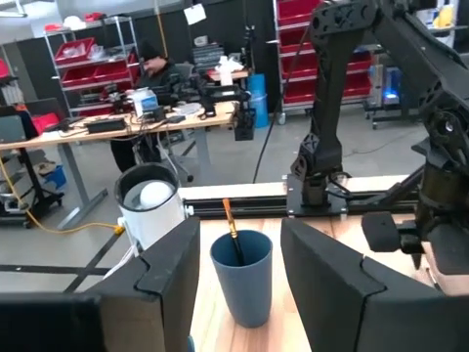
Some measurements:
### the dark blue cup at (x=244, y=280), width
Approx. 70 mm.

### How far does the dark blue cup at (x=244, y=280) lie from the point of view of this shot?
Approx. 402 mm.

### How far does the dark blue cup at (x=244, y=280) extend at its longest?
Approx. 132 mm.

